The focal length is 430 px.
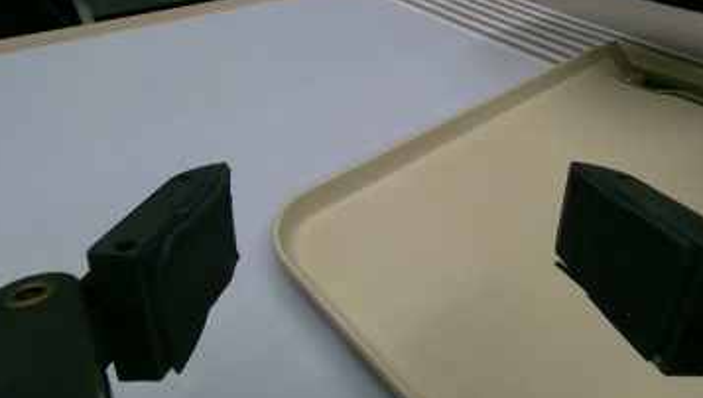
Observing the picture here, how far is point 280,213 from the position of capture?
208mm

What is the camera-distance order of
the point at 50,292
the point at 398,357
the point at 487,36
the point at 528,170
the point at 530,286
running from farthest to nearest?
1. the point at 487,36
2. the point at 528,170
3. the point at 530,286
4. the point at 398,357
5. the point at 50,292

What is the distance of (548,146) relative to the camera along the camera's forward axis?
0.903 ft

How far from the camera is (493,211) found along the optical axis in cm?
22.9

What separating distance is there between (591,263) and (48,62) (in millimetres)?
428

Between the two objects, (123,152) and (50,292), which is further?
(123,152)

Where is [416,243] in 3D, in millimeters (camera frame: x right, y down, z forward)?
(33, 22, 212)

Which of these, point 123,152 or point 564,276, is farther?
point 123,152

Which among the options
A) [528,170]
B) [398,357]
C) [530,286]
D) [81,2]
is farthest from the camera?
[81,2]

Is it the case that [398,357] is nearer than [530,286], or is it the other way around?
[398,357]

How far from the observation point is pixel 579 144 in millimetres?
277

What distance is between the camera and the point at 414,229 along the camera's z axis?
219 millimetres

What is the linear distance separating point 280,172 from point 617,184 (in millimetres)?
197

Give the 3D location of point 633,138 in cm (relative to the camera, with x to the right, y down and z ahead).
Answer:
(19.5, -4.2, 28.4)

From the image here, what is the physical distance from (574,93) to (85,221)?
1.129ft

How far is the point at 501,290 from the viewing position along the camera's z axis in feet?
0.63

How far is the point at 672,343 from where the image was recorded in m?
0.07

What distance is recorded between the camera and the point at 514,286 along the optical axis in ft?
0.63

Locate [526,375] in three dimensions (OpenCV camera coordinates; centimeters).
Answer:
(6.8, 6.8, 16.3)

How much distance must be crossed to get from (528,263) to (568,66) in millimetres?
221

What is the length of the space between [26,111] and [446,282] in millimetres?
308

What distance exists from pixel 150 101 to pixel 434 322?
0.26 m

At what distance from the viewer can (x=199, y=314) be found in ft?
0.28
